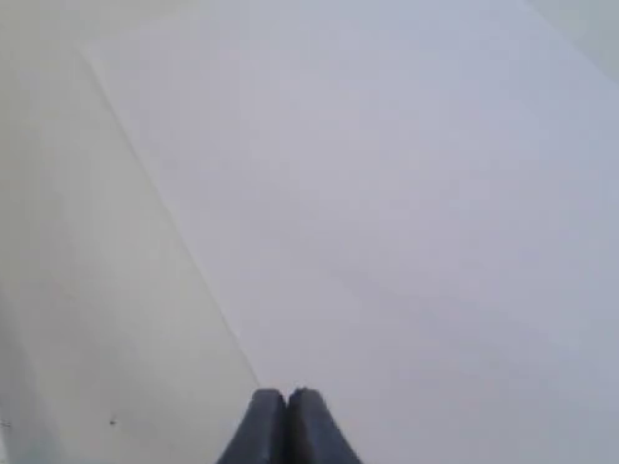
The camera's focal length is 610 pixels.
The approach depth from the fingertips to the paper near (442, 250) is about 5.3 inches.
Laterally, the paper near (442, 250) lies away from the gripper tips by 2.6 inches right.
